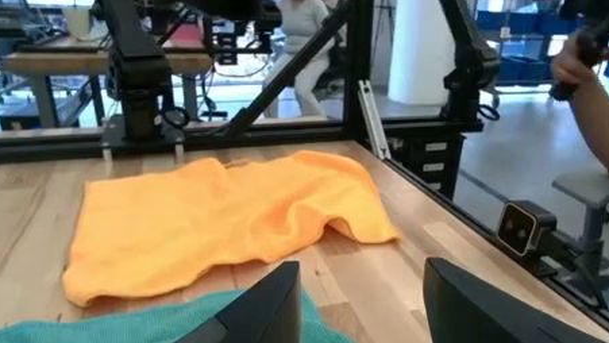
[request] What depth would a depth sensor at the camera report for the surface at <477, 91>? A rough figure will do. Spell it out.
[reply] Eighty-three centimetres.
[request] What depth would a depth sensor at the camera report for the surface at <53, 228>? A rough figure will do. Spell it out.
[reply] Forty-seven centimetres.
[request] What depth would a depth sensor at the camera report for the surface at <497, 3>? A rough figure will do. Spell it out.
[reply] Three hundred seventy-eight centimetres.
